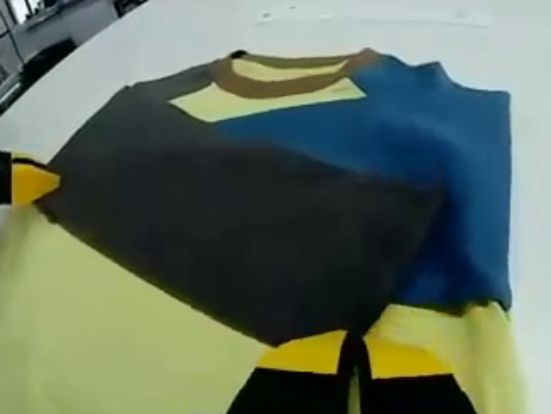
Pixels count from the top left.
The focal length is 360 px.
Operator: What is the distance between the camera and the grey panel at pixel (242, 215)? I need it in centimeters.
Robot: 17.0 centimeters
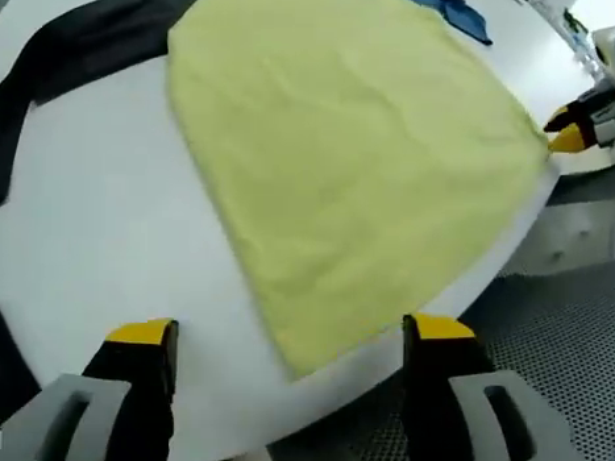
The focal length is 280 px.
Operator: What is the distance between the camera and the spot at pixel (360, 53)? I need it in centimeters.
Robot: 20.5 centimeters
